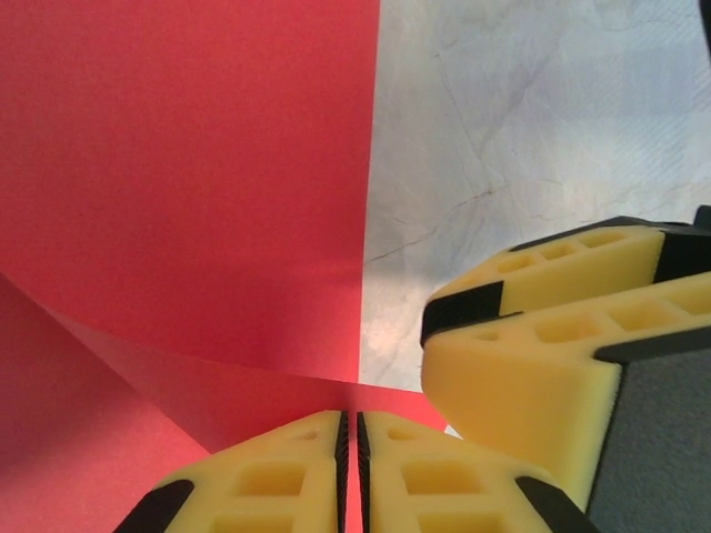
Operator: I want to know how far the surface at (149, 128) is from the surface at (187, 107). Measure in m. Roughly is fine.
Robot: 0.01 metres
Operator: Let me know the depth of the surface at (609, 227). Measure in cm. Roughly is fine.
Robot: 12 centimetres
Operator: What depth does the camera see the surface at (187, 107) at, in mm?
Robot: 95 millimetres
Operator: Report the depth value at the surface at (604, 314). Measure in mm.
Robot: 81 millimetres
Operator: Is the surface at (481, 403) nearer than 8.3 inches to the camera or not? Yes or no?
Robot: yes
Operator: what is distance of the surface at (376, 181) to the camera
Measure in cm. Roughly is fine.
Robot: 14 centimetres
